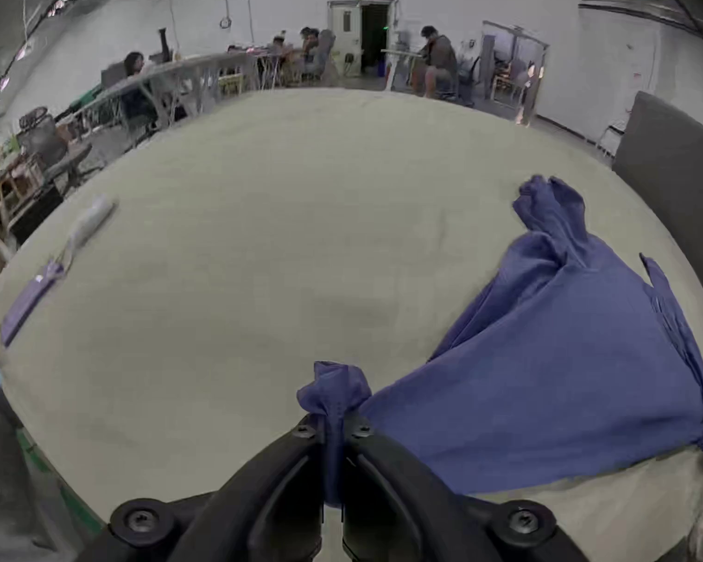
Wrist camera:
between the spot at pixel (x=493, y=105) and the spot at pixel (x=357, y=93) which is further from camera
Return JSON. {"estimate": "spot at pixel (x=493, y=105)"}
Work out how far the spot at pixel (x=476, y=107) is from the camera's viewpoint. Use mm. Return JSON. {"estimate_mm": 3816}
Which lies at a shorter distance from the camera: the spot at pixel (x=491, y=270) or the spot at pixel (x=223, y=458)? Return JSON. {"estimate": "spot at pixel (x=223, y=458)"}
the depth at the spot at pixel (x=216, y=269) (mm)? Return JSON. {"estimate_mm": 241}
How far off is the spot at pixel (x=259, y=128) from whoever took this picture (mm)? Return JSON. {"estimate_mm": 545}
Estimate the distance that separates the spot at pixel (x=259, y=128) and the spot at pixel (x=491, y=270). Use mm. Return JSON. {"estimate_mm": 587}
